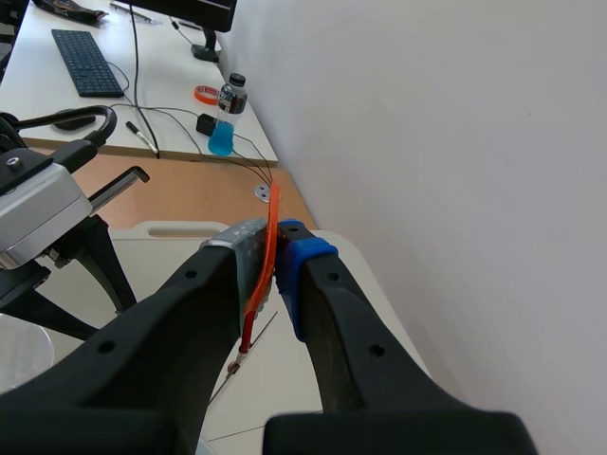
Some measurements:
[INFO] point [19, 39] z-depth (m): 1.065
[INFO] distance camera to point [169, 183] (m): 0.881
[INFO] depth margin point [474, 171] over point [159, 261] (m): 0.134
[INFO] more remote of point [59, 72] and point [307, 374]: point [59, 72]
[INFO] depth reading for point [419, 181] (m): 0.686
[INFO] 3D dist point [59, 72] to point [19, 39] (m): 0.192
